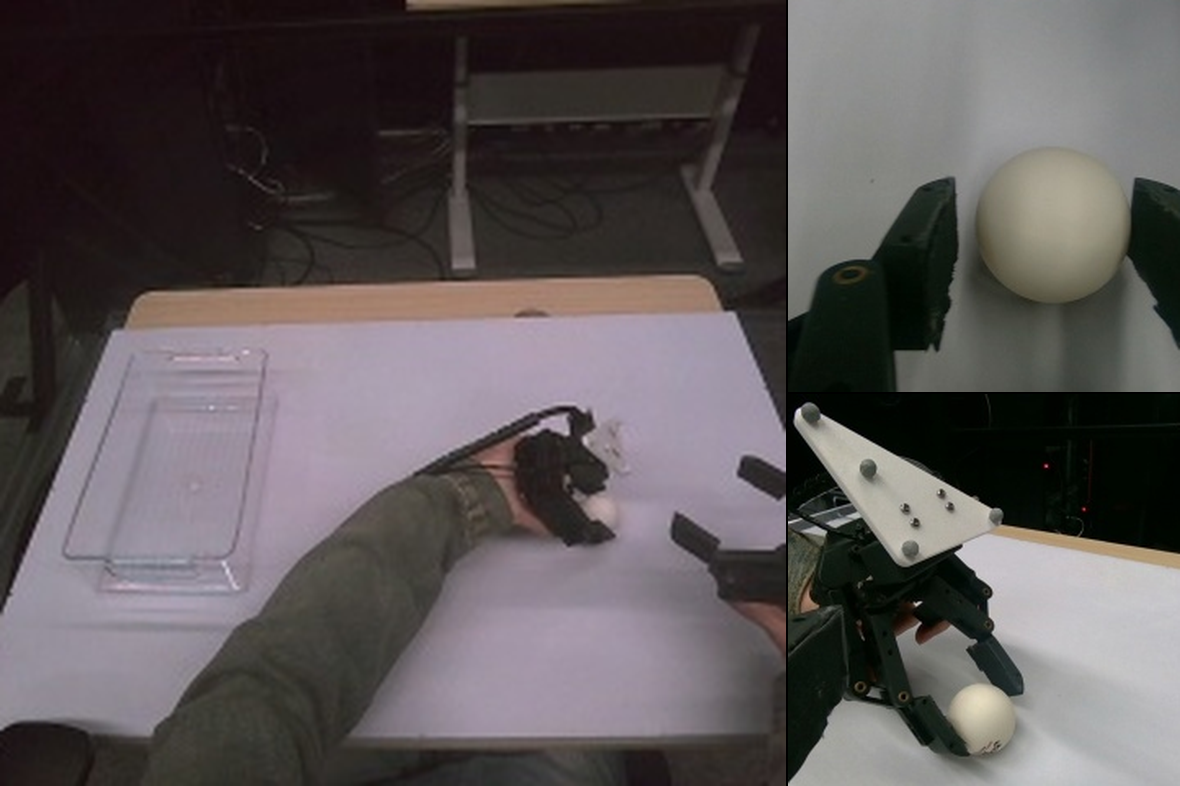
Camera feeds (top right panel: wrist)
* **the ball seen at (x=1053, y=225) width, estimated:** 1.3 inches
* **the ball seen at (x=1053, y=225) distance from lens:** 3.2 inches
